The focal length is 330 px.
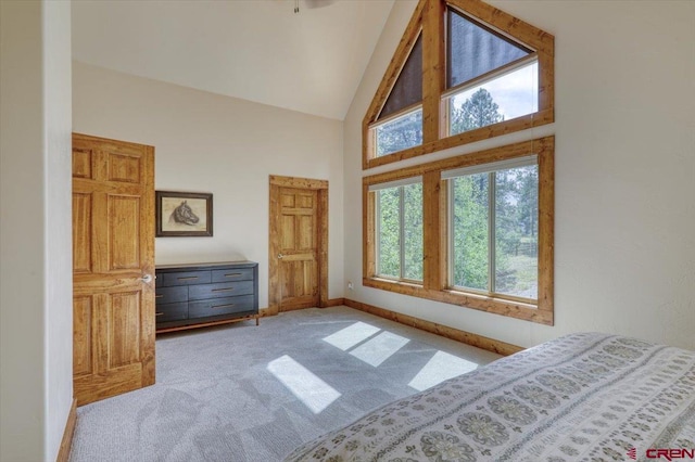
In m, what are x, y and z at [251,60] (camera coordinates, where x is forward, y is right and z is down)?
(4.88, -1.43, -2.55)

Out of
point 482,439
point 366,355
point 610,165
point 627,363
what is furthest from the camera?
point 366,355

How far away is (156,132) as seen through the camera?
454cm

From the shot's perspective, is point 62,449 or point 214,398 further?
point 214,398

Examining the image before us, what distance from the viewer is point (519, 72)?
12.0 ft

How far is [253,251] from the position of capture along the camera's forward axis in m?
5.30

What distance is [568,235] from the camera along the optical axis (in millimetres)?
3186

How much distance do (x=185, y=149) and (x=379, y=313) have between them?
12.8 feet

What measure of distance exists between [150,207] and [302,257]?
3.24 meters

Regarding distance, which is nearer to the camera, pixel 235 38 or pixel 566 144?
pixel 566 144

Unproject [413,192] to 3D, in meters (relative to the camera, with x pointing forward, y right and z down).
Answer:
(4.99, 1.00, -0.59)

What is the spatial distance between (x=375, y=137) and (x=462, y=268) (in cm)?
279

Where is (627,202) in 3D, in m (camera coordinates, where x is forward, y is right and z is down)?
(2.82, 2.41, -0.25)

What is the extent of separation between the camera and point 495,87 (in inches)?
154

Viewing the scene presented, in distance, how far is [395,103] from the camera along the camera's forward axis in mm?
5266

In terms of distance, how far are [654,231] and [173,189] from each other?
538 centimetres

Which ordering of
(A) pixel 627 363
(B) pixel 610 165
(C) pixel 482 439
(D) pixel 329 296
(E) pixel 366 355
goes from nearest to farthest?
1. (C) pixel 482 439
2. (A) pixel 627 363
3. (B) pixel 610 165
4. (E) pixel 366 355
5. (D) pixel 329 296

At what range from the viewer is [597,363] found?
1.43 m

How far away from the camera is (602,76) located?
9.66ft

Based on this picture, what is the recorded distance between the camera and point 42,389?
142cm

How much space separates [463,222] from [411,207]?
975 millimetres

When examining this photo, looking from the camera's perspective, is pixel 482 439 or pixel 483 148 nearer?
pixel 482 439

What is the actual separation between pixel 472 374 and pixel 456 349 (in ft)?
8.87
